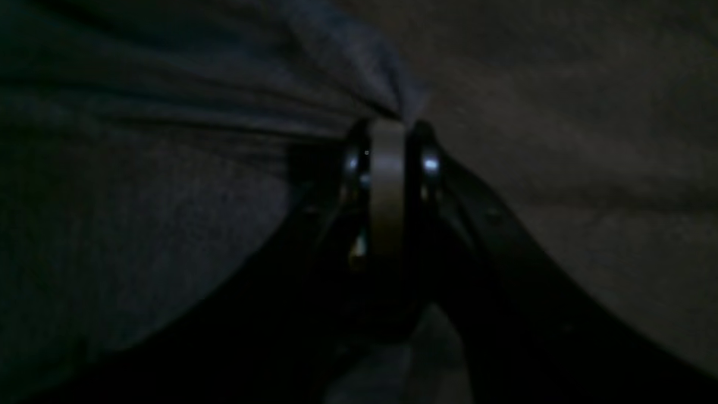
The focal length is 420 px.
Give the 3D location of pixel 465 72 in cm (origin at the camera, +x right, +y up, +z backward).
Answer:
(4.0, 4.8, -15.0)

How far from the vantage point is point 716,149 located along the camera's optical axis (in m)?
0.163

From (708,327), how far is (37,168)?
0.908 ft

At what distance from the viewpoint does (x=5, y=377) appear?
15.2 cm

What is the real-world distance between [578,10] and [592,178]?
6.6cm

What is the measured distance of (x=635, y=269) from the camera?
0.172 metres

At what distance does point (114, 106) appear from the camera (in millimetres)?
137

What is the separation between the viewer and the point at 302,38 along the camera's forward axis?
0.134 meters

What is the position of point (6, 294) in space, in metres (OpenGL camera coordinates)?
(-0.113, -0.030, -0.146)

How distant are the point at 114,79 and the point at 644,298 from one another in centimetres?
22.3

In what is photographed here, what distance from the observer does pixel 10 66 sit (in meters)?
0.133

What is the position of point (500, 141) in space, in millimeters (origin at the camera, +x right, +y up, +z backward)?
(55, 24, -156)

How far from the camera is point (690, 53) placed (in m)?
0.154

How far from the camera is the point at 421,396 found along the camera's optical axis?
0.548 feet

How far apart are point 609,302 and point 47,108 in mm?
222

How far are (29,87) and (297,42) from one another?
82 mm

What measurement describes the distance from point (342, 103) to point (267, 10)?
3.7 centimetres

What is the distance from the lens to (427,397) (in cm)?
16.7
